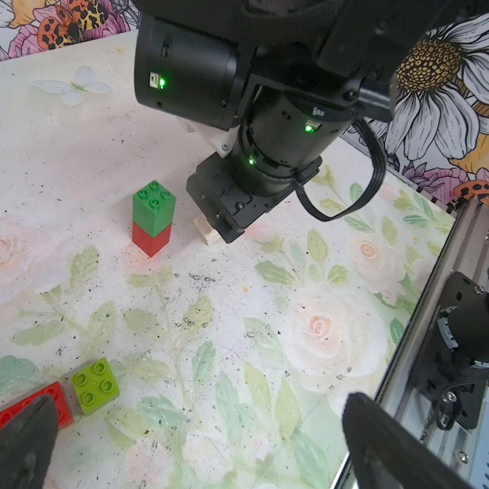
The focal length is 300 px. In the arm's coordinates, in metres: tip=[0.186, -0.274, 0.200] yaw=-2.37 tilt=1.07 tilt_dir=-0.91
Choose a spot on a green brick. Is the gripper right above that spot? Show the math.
Green brick: at (94, 382)
Going straight down, the gripper lands at: (163, 440)
Error right in the picture: about -0.061 m
Error up in the picture: about 0.038 m
Picture right, in the arm's axes = (cos(yaw), sin(yaw)) = (cos(-2.37), sin(-2.37)) = (-0.717, -0.697)
Picture up, in the arm's axes = (-sin(yaw), cos(yaw)) = (0.697, -0.717)
Move = error right * picture right + error up * picture up = -0.061 * (-0.717, -0.697) + 0.038 * (0.697, -0.717) = (0.070, 0.015) m
New position = tip + move = (0.186, -0.274) + (0.070, 0.015) = (0.256, -0.259) m
Length of the move = sqrt(0.070^2 + 0.015^2) = 0.072 m
Lined up (within 0.02 m)? 0.072 >= 0.02, so no
